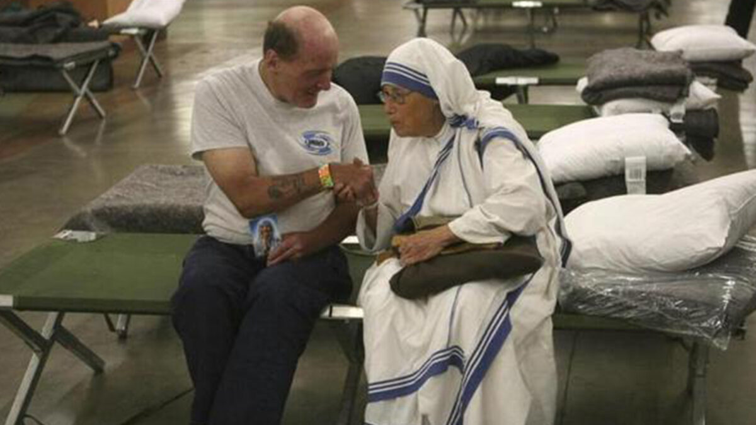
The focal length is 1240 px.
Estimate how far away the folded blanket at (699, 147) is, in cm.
500.0
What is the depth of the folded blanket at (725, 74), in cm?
616.8
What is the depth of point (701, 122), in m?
4.969
